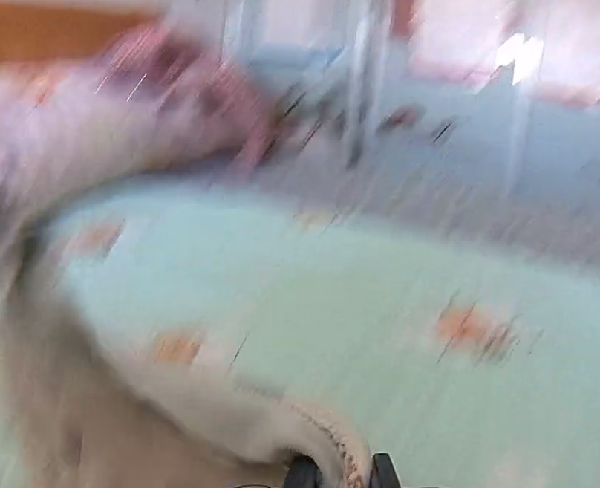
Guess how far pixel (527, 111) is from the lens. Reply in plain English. The estimated depth of pixel (527, 111) from the camera is 224cm.
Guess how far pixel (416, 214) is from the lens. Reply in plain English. The estimated depth of pixel (416, 214) from the camera is 117cm.
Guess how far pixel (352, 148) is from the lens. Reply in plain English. The estimated depth of pixel (352, 148) from the camera is 257cm.
